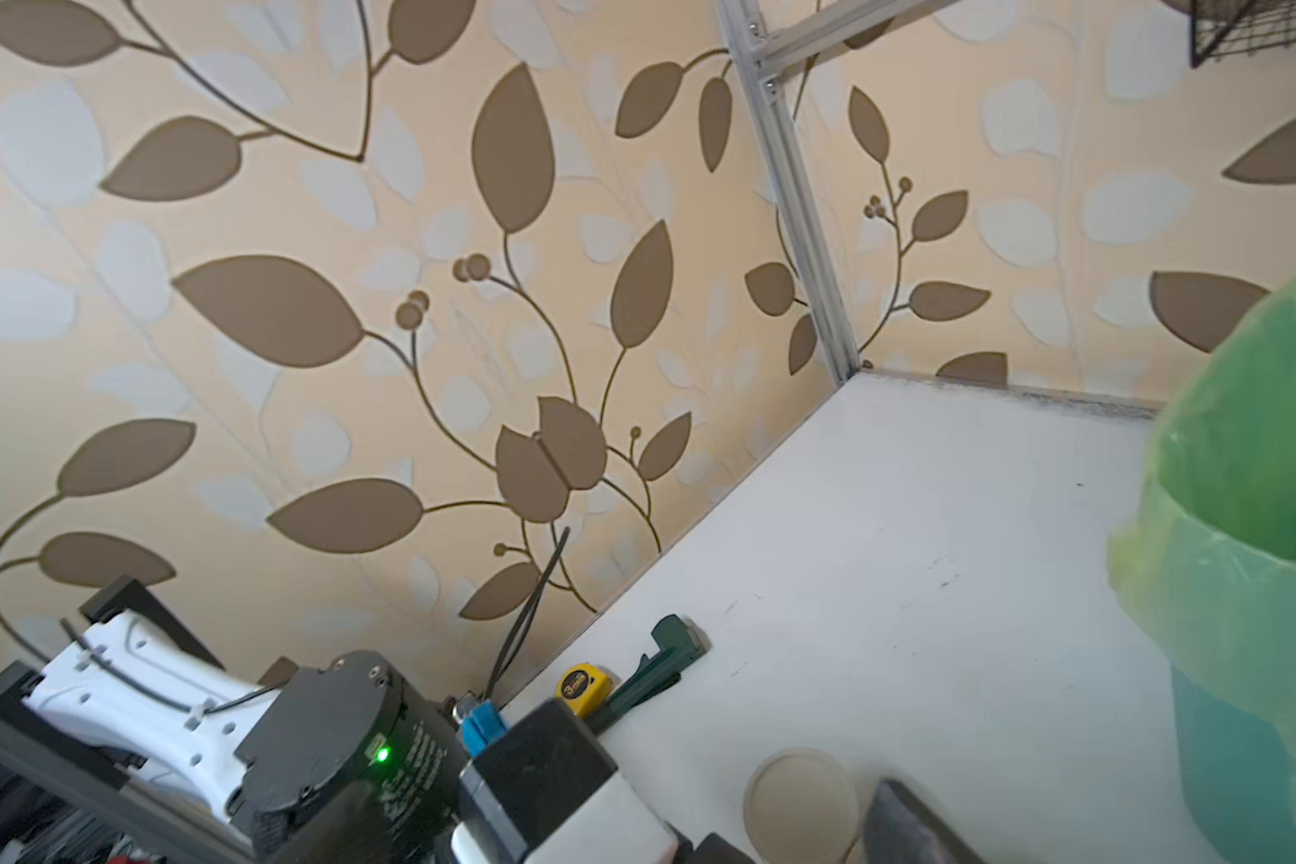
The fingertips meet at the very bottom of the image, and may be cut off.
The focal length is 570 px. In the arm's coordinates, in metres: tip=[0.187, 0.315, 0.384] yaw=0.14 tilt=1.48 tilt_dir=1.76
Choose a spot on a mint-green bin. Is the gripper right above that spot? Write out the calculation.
Mint-green bin: at (1262, 555)
Going straight down, the gripper lands: below the picture
Gap right in the picture ≈ 0.173 m
Gap up in the picture ≈ 0.094 m
Picture right, in the arm's axes = (cos(yaw), sin(yaw)) = (cos(0.14), sin(0.14)) = (0.990, 0.140)
Picture up, in the arm's axes = (-sin(yaw), cos(yaw)) = (-0.140, 0.990)
Move = gap right × picture right + gap up × picture up = 0.173 × (0.990, 0.140) + 0.094 × (-0.140, 0.990) = (0.158, 0.117) m
Target = tip + move = (0.187, 0.315) + (0.158, 0.117) = (0.345, 0.432) m
Length of the move = √(0.158² + 0.117²) = 0.197 m
Lined up (within 0.02 m)? 0.197 ≥ 0.02, so no
